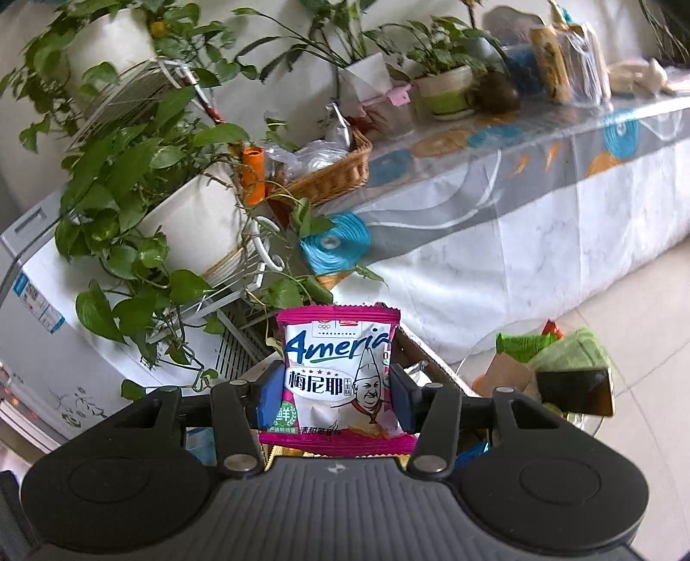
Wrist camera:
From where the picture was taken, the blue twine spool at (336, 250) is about 469 millimetres away.
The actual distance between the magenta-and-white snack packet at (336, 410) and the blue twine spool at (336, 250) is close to 363 millimetres.
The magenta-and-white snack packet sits 124 millimetres from the camera.
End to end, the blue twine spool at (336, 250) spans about 100 millimetres.
